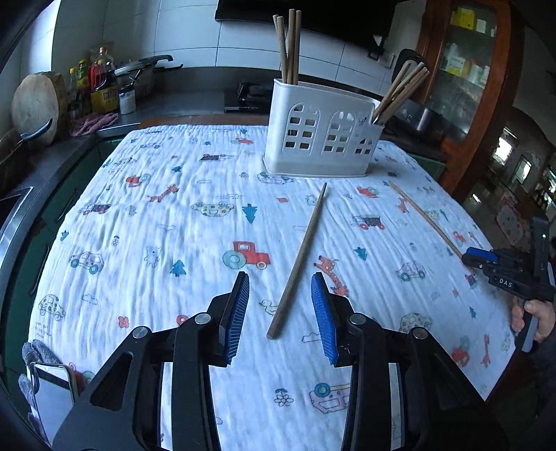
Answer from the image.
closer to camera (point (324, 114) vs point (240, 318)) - Point (240, 318)
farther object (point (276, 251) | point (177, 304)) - Point (276, 251)
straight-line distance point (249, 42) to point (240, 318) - 115.8 centimeters
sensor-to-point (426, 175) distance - 48.8 centimeters
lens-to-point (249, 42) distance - 75.7 centimeters
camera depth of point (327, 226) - 25.9 centimeters
